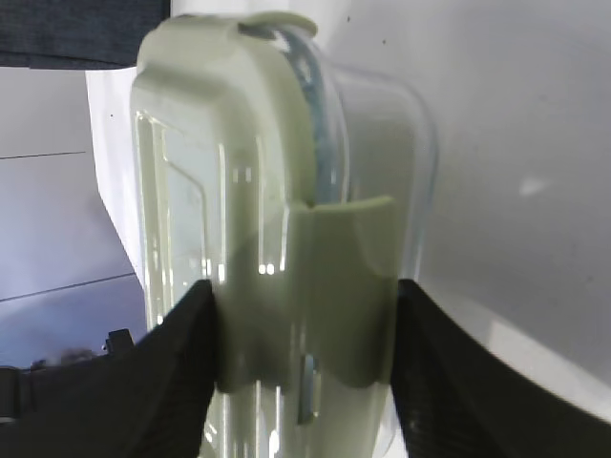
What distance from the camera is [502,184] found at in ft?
0.346

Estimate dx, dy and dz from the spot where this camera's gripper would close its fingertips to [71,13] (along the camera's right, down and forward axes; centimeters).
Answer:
(-15.0, -15.2, 18.0)

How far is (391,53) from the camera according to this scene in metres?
0.131

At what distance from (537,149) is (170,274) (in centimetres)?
10.1

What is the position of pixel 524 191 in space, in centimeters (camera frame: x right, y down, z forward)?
(4.7, -0.4, 10.2)

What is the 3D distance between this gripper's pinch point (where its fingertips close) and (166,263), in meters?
0.045

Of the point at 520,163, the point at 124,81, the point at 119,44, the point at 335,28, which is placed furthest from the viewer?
the point at 124,81

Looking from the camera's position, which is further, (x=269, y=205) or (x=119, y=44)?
(x=119, y=44)

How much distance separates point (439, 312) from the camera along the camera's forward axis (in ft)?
0.321

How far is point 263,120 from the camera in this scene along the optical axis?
87 millimetres

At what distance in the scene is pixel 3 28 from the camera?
290mm

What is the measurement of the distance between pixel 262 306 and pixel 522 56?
0.244 ft

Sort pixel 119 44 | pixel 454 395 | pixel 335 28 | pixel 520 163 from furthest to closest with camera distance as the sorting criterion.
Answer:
pixel 119 44 → pixel 335 28 → pixel 520 163 → pixel 454 395

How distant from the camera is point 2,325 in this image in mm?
929

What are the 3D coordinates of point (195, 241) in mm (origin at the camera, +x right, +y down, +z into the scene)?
(-27, 7, 113)

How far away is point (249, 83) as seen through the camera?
0.089 meters

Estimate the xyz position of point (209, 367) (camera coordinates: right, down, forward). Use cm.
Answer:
(-2.1, 3.4, 10.3)

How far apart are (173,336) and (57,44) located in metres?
0.293

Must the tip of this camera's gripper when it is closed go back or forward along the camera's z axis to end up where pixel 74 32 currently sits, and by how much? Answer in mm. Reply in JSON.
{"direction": "forward", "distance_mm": 188}

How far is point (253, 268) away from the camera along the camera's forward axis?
3.67 inches

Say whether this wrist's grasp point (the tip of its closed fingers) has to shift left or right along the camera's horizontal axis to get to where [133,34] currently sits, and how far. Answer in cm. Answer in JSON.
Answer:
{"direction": "left", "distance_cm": 11.7}

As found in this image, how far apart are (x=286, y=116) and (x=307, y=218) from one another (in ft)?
0.061

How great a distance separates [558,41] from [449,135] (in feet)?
0.102

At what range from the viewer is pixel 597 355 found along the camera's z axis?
9.2cm

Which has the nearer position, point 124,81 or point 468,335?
point 468,335

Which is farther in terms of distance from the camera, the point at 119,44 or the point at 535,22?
the point at 119,44

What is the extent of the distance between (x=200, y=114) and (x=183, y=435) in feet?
0.201
